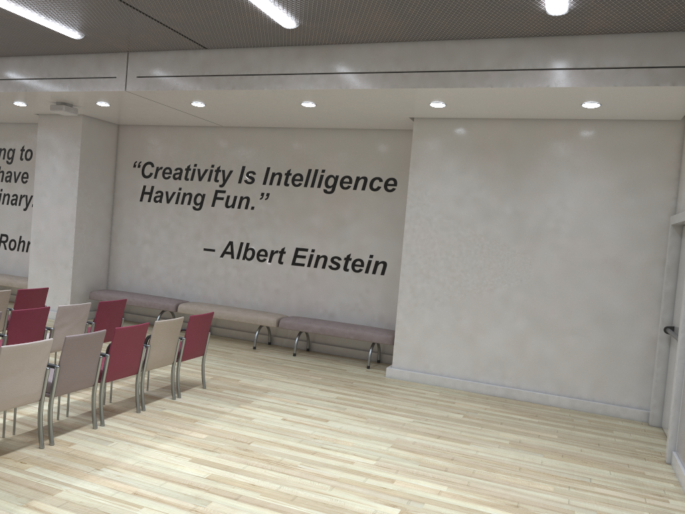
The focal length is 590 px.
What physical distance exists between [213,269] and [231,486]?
20.0ft

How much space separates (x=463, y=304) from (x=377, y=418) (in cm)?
222

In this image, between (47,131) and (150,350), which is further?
(47,131)

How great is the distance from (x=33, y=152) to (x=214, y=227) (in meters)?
4.39

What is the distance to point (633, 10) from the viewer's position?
507 centimetres

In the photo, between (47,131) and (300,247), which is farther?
(47,131)

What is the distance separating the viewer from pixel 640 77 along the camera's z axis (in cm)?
558

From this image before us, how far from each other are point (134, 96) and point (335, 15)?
356cm

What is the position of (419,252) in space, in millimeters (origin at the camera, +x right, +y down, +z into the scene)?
(1031, -65, 7913)

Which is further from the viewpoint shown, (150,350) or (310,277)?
(310,277)

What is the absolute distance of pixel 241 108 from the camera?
822cm

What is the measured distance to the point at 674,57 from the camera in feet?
18.0

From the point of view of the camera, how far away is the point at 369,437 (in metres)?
5.59

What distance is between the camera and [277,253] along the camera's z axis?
964cm

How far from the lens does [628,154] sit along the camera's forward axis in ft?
23.0

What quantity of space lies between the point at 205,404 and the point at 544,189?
4730 millimetres

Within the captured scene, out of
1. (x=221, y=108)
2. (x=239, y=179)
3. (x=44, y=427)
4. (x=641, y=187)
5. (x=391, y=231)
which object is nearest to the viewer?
(x=44, y=427)

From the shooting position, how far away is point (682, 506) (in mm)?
4607

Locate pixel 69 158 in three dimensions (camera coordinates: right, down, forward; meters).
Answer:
(-4.65, -1.69, 10.09)

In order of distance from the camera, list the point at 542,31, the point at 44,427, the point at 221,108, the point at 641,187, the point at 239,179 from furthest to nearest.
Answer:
1. the point at 239,179
2. the point at 221,108
3. the point at 641,187
4. the point at 542,31
5. the point at 44,427

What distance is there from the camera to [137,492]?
4080mm

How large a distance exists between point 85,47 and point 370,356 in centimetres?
560

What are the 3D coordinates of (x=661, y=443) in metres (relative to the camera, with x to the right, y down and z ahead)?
(3.32, 1.93, 6.16)
